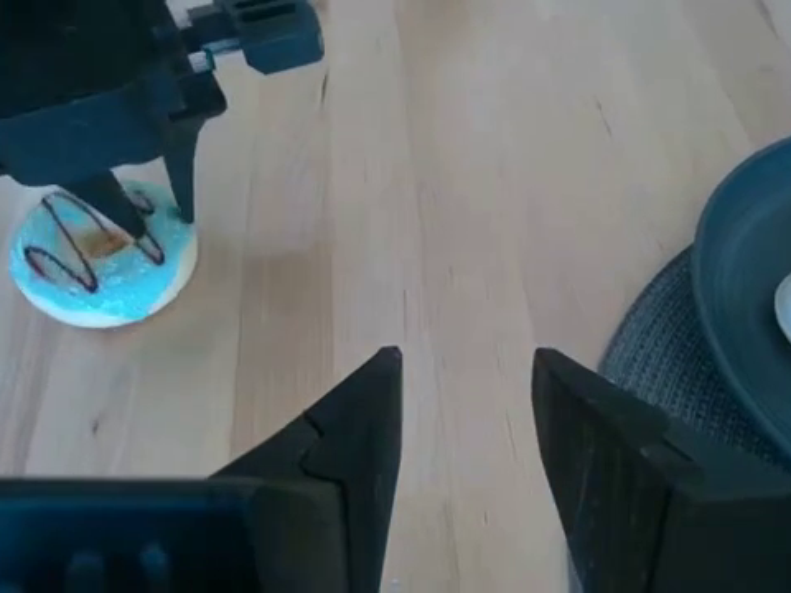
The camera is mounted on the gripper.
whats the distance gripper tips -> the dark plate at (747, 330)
Distance from the fingertips to the dark plate at (747, 330): 18.3 cm.

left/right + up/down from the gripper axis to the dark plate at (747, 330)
It's 13.5 cm to the right and 3.9 cm down in the gripper's frame.

